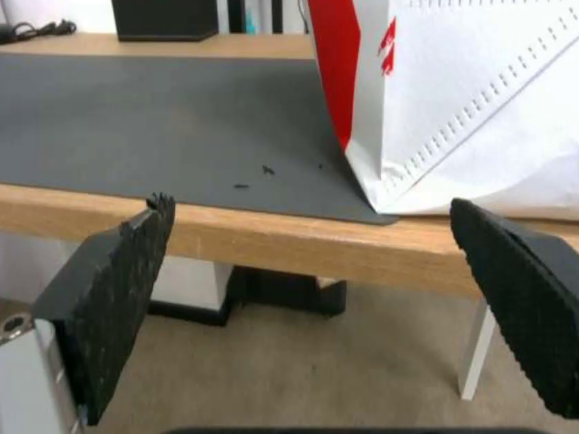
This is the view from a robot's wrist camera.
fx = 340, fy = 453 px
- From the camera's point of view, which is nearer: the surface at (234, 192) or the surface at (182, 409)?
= surface at (234, 192)
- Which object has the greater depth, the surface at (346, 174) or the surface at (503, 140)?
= surface at (346, 174)
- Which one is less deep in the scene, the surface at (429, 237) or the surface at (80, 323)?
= surface at (80, 323)
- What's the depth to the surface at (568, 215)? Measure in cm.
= 19.6
